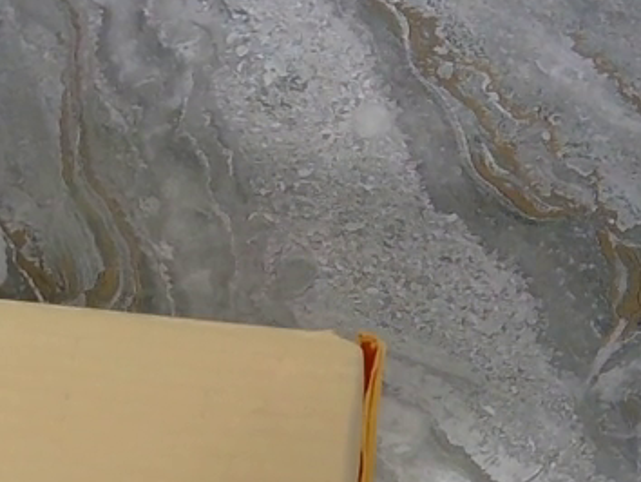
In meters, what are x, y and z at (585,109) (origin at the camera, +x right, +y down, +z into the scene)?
(0.083, -0.041, 0.223)

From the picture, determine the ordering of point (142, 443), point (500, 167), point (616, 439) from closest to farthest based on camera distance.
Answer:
point (142, 443) → point (616, 439) → point (500, 167)

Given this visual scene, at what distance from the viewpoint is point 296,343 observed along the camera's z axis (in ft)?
0.339

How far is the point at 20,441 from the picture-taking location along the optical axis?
0.307 ft

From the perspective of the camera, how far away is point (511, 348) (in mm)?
205

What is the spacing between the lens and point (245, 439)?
0.305ft

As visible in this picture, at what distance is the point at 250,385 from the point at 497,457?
0.404 feet

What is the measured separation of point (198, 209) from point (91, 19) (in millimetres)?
75

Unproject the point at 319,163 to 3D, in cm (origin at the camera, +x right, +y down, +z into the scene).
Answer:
(0.0, -2.3, 22.2)

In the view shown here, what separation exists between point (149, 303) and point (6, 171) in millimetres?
63

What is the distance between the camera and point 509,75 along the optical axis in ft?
0.744

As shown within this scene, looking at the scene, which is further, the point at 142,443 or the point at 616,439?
the point at 616,439

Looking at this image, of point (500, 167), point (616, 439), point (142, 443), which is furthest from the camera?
point (500, 167)

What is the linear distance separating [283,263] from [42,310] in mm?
113

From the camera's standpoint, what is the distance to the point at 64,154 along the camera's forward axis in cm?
22.6

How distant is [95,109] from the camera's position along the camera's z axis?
22.9 centimetres

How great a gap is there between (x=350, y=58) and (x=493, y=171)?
5.8cm

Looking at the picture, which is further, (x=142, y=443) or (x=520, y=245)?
(x=520, y=245)

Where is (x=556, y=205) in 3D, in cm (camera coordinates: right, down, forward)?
(7.2, -1.1, 21.5)

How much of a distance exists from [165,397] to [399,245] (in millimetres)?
127

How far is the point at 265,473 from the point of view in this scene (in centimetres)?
9.0

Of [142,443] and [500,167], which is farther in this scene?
[500,167]

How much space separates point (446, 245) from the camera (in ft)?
0.701
